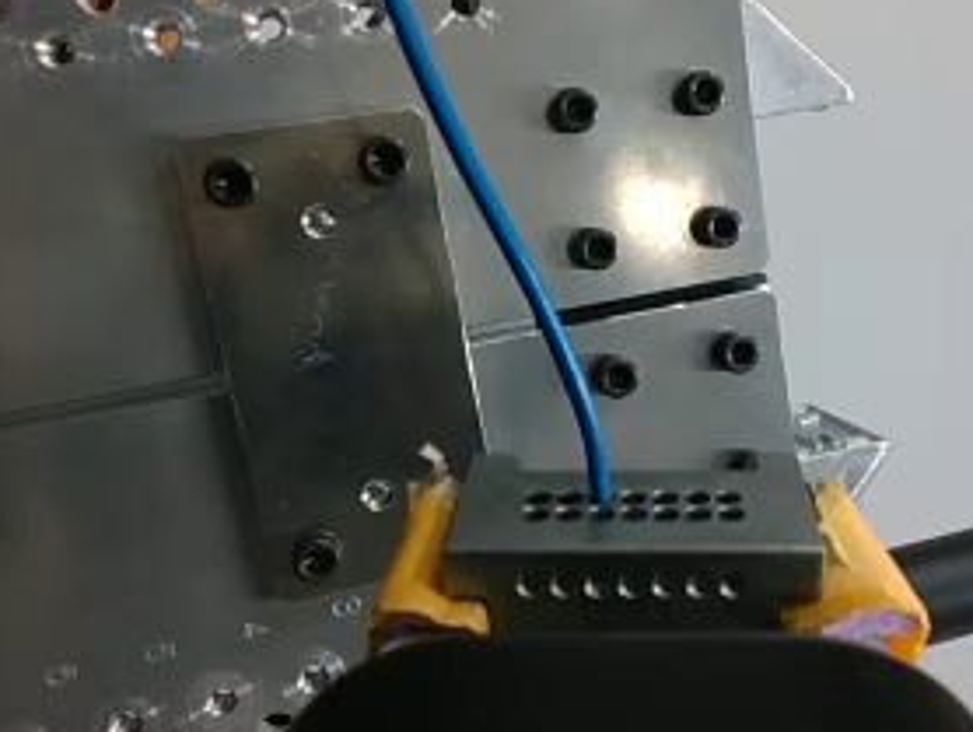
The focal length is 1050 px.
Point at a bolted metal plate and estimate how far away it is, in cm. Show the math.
Position in the image: (320, 250)
Edges: (229, 371), (460, 328)
Span in pixels = sqrt((460 - 229)^2 + (371 - 328)^2) = 235 px
Actual span ≈ 4.8 cm
Depth = focal length * actual span / span in pixels = 1050 * 4.8 / 235 = 21.4 cm
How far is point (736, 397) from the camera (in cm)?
25.1
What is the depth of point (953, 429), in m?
0.31
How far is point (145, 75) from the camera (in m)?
0.21
